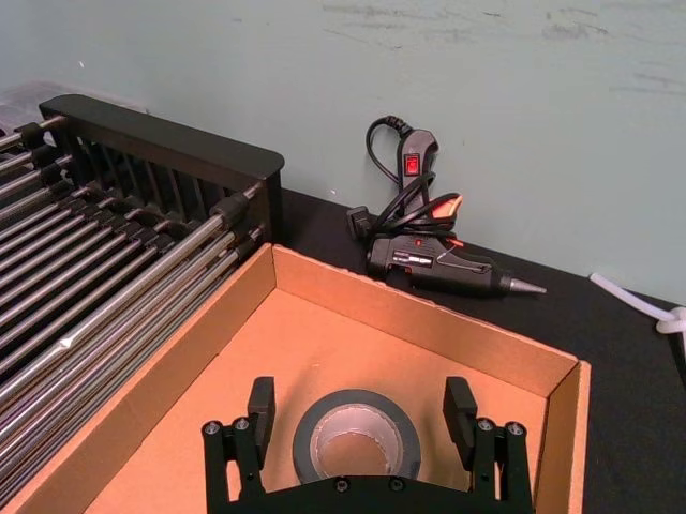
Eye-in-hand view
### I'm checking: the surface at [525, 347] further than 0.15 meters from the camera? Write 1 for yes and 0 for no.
1

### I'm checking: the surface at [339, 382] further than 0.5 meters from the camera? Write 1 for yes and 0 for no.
0

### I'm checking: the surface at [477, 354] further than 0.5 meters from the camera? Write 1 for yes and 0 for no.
0

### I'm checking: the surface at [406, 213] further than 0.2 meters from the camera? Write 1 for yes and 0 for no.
1

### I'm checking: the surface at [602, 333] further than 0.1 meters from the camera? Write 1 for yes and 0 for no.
1

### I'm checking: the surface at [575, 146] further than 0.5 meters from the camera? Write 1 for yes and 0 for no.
0

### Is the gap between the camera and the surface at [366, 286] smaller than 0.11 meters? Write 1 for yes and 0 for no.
0

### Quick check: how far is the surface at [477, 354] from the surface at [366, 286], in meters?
It's about 0.078 meters.

